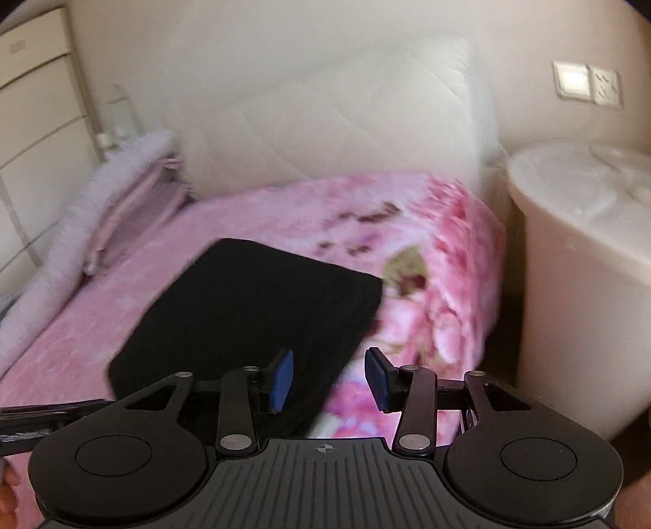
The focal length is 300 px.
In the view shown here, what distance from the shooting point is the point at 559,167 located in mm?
354

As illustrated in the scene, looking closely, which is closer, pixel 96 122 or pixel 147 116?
pixel 147 116

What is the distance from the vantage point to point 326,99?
1.740ft

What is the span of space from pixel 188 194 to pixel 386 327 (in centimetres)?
85.2

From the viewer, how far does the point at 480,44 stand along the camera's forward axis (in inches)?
17.07

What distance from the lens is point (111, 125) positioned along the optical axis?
137.7cm

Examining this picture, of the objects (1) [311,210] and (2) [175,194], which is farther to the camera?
(2) [175,194]

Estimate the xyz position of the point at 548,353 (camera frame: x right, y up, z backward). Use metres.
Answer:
(0.387, -0.122, -0.416)

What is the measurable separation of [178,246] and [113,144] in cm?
152.2

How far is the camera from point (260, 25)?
0.63 m

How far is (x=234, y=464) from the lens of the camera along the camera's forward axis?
50 mm

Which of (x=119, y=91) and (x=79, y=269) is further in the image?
(x=119, y=91)

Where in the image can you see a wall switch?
(586,84)

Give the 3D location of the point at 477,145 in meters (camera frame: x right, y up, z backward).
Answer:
(0.276, 0.251, -0.467)

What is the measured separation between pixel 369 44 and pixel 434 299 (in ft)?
2.08

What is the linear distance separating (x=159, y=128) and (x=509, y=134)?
4.581 ft

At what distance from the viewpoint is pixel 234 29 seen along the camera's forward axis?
0.67 metres

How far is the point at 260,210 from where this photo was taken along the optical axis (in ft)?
1.96
